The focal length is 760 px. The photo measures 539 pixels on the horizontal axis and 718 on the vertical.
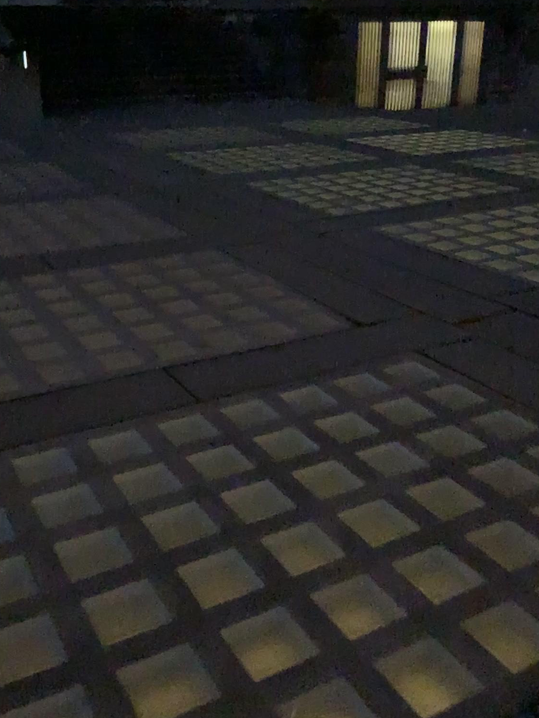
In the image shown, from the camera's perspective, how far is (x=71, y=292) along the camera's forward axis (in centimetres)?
426

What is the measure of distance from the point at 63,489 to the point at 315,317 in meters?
1.84

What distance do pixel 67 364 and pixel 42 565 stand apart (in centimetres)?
141

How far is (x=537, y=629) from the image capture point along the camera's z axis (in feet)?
6.36

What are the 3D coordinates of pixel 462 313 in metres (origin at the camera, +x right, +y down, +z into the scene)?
(1.00, -0.23, 4.00)

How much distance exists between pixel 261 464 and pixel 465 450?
74cm

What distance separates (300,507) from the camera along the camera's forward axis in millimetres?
2414

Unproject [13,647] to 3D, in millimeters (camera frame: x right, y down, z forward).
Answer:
(-621, 700, 1847)

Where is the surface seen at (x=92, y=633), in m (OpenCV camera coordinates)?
(-0.44, 0.68, 1.89)

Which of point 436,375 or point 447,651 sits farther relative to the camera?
point 436,375

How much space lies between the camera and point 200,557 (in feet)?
7.12

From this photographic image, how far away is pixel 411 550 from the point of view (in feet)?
7.28

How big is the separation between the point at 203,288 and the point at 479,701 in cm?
298

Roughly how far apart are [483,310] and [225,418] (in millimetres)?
1770

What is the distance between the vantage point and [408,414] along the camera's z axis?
2.99 m

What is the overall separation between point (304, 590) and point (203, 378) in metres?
1.37

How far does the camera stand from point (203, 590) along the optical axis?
2.05 meters

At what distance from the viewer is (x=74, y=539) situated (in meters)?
2.23

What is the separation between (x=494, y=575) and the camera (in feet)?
6.96
